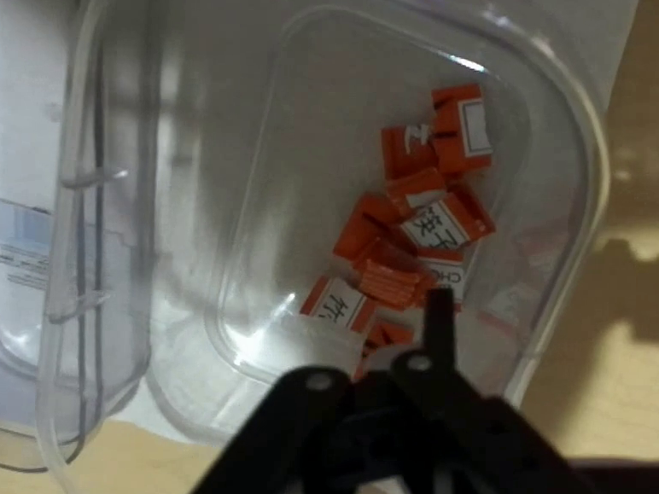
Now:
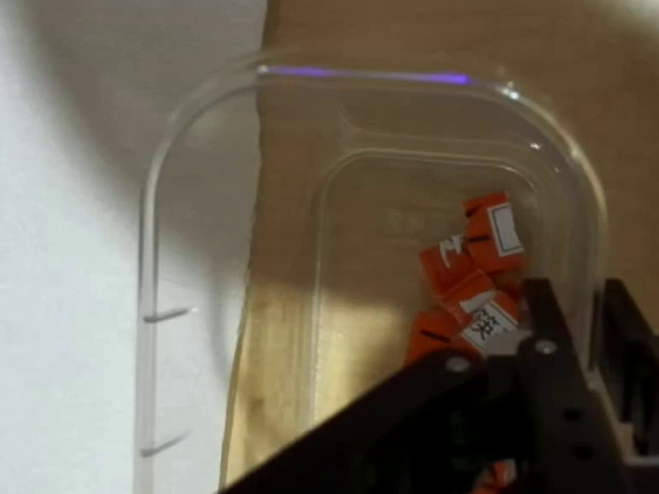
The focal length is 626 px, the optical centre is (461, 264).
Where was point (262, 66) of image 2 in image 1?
out of view
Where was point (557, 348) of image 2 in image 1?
on the gripper
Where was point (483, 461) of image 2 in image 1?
on the gripper
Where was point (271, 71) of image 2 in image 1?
out of view
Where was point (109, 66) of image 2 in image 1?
out of view
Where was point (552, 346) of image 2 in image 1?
on the gripper
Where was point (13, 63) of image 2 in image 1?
out of view
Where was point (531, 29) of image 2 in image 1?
out of view
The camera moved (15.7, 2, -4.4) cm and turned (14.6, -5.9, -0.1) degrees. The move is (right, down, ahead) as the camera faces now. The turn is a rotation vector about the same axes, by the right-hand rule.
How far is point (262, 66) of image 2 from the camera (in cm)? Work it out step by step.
Same point in image 1: out of view, so can't triangulate
Estimated depth ≈ 25.1 cm
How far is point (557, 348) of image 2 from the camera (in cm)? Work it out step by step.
Same point in image 1: it moves with the camera, so can't triangulate
Estimated depth ≈ 12.8 cm
